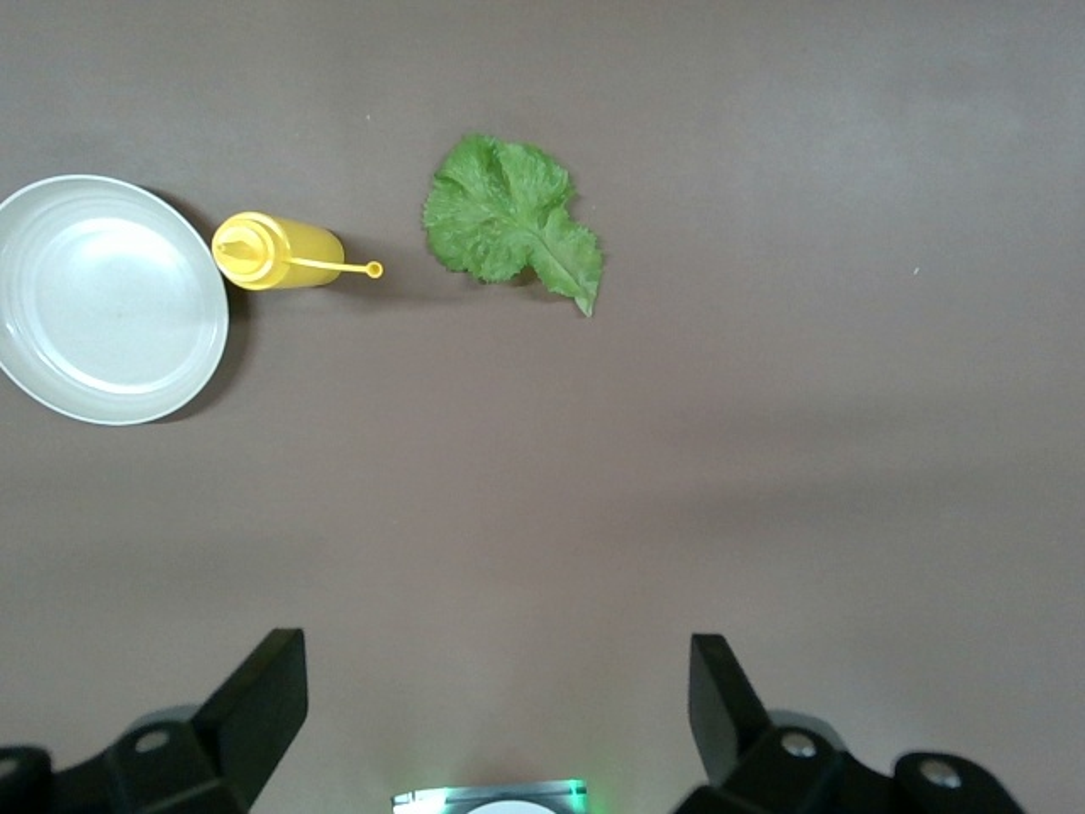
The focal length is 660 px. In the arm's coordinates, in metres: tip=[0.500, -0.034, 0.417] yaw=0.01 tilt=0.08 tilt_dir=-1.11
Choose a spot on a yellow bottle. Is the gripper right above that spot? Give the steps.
Yellow bottle: at (261, 253)
Spot straight below the gripper: (513, 390)
Gap right in the image ≈ -0.150 m
Gap up in the image ≈ 0.111 m
Image right, in the arm's axes = (cos(yaw), sin(yaw)) = (cos(0.01), sin(0.01)) = (1.000, 0.010)
Image up, in the arm's axes = (-sin(yaw), cos(yaw)) = (-0.010, 1.000)
Move = gap right · image right + gap up · image up = -0.150 · (1.000, 0.010) + 0.111 · (-0.010, 1.000) = (-0.151, 0.110) m
Target = tip + move = (0.500, -0.034) + (-0.151, 0.110) = (0.349, 0.076) m
Length of the move = √((-0.151)² + 0.110²) = 0.187 m
Lined up (within 0.02 m)? 0.187 ≥ 0.02, so no
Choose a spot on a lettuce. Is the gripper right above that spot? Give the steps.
Lettuce: at (495, 216)
Spot straight below the gripper: (513, 390)
Gap right in the image ≈ -0.012 m
Gap up in the image ≈ 0.145 m
Image right, in the arm's axes = (cos(yaw), sin(yaw)) = (cos(0.01), sin(0.01)) = (1.000, 0.010)
Image up, in the arm's axes = (-sin(yaw), cos(yaw)) = (-0.010, 1.000)
Move = gap right · image right + gap up · image up = -0.012 · (1.000, 0.010) + 0.145 · (-0.010, 1.000) = (-0.013, 0.145) m
Target = tip + move = (0.500, -0.034) + (-0.013, 0.145) = (0.487, 0.111) m
Length of the move = √((-0.013)² + 0.145²) = 0.146 m
Lined up (within 0.02 m)? 0.146 ≥ 0.02, so no
